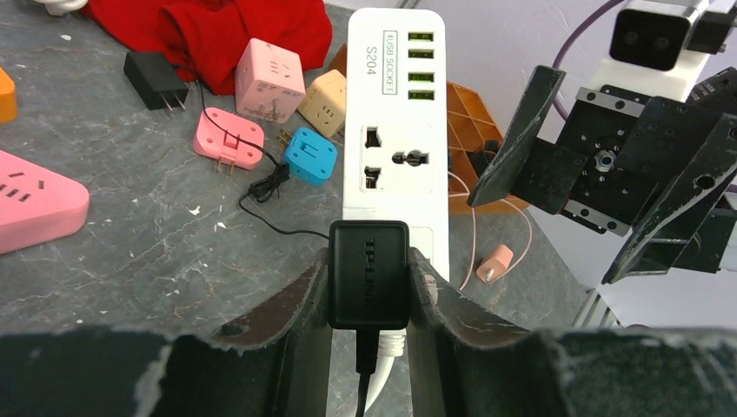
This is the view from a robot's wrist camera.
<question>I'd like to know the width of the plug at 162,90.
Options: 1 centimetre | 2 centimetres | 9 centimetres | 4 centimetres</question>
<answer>4 centimetres</answer>
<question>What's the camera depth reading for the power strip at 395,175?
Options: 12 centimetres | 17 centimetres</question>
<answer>17 centimetres</answer>
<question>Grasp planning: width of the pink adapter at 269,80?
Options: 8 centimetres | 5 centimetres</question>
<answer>8 centimetres</answer>
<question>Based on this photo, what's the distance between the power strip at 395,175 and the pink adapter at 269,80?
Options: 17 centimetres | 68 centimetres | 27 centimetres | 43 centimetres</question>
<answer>27 centimetres</answer>
